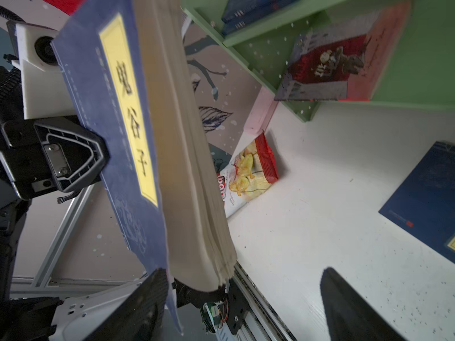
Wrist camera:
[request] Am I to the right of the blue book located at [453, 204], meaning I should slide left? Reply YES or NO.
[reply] NO.
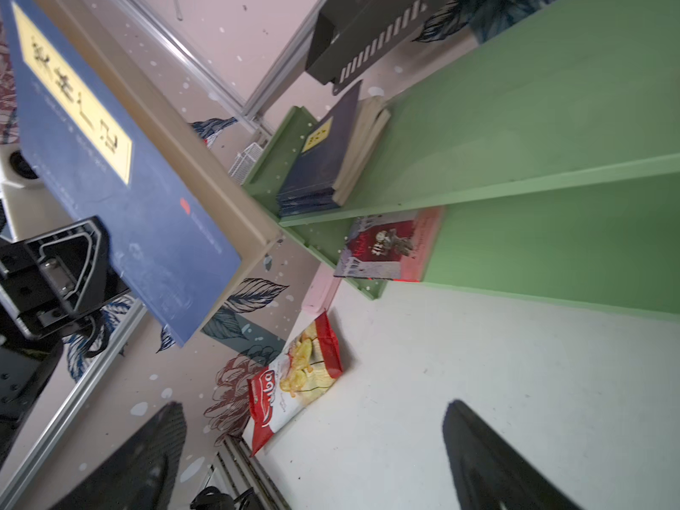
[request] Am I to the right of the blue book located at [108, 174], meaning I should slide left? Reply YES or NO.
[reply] YES.
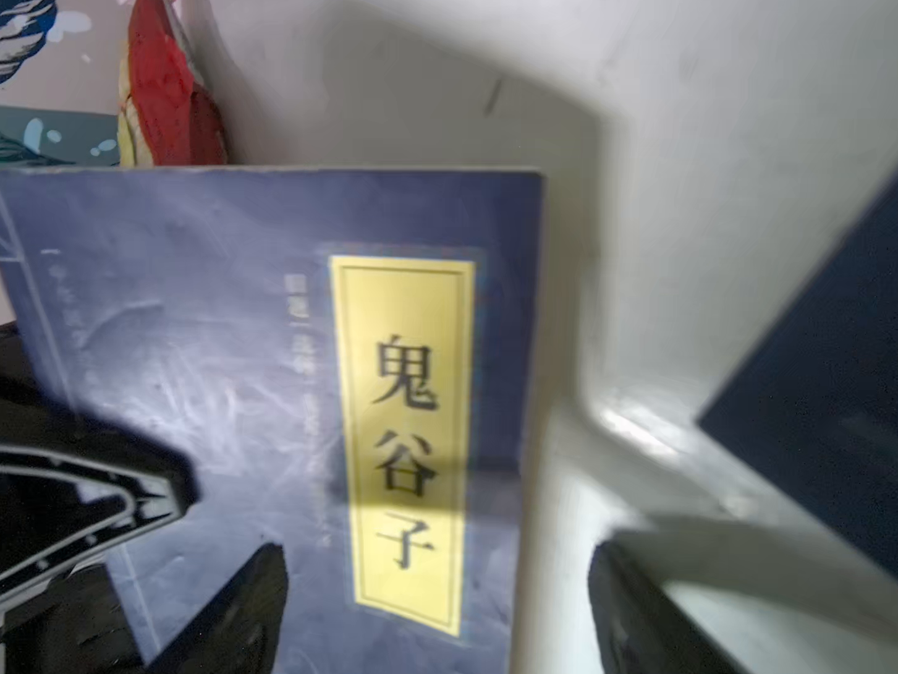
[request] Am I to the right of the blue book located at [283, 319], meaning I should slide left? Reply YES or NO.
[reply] YES.
